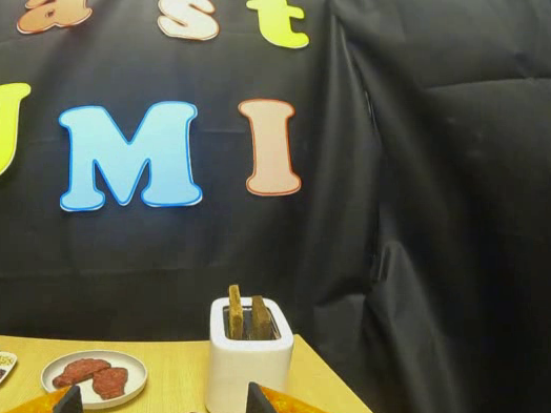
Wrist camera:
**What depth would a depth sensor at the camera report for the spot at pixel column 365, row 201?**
98.4 cm

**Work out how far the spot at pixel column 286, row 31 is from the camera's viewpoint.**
105.0 cm

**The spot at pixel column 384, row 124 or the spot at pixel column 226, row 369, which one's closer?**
The spot at pixel column 226, row 369

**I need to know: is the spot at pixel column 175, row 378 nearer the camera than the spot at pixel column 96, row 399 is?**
No

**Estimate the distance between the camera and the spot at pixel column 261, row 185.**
93.8 cm

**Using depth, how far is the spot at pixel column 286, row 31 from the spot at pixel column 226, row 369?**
115.5 cm

